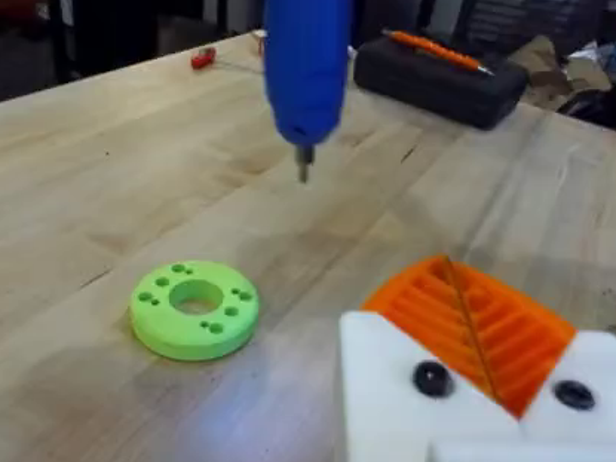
please estimate depth for the surface at (54, 198)
(in cm) Leave out the unit.
49.1

The black case closer than 160 cm to the lens? It may not be in the frame, in which case answer "NOT_FOUND".
Yes.

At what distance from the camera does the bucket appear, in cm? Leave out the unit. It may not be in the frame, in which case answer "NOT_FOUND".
NOT_FOUND

